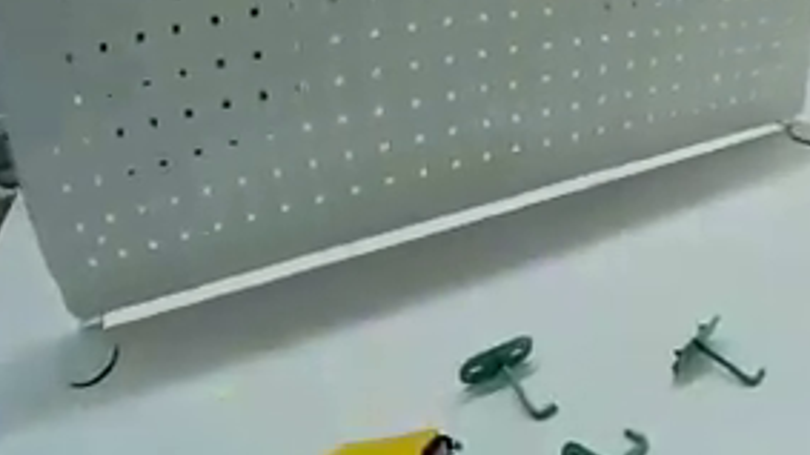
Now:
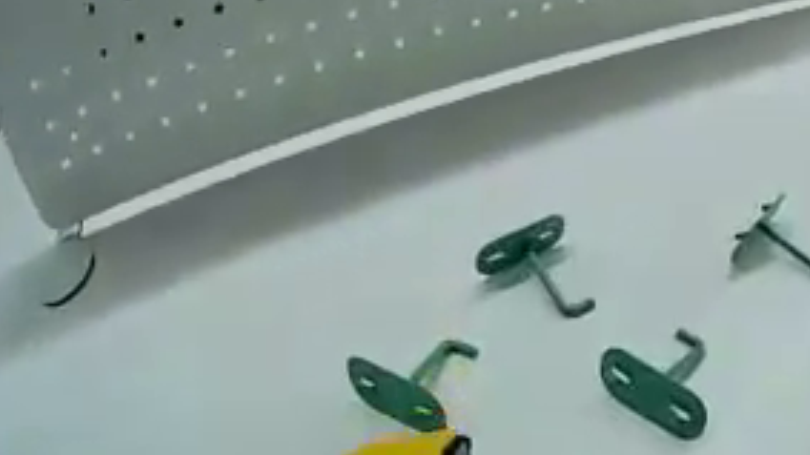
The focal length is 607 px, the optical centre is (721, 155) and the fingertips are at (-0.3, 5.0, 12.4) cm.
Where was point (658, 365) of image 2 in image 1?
out of view
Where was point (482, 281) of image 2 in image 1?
[464, 389]
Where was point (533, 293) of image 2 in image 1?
[507, 399]
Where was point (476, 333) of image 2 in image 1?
[460, 430]
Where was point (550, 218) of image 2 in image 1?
[521, 338]
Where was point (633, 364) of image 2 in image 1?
out of view
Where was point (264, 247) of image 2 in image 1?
[276, 352]
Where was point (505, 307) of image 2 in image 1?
[483, 410]
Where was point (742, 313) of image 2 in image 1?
[684, 416]
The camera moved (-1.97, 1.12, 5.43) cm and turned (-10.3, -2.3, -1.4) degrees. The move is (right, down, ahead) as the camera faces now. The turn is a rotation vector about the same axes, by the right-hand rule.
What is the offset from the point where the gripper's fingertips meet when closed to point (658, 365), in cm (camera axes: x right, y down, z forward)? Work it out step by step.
Match in image 1: out of view, so can't triangulate
Depth by eye ≈ 22.6 cm
Right of the camera ≈ -2.5 cm
Down from the camera ≈ 8.2 cm
From the fingertips = (right, down, depth) − fingertips = (-2.5, 8.2, 22.6) − (-0.3, 5.0, 12.4) = (-2.2, 3.2, 10.2) cm
Between the fingers? no
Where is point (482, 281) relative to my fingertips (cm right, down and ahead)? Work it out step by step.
Match in image 1: (464, 389)
Lens distortion: too large to triangulate
Depth by eye ≈ 24.8 cm
Right of the camera ≈ -10.5 cm
Down from the camera ≈ 5.6 cm
From the fingertips = (right, down, depth) − fingertips = (-10.5, 5.6, 24.8) − (-0.3, 5.0, 12.4) = (-10.2, 0.6, 12.4) cm
Between the fingers? no
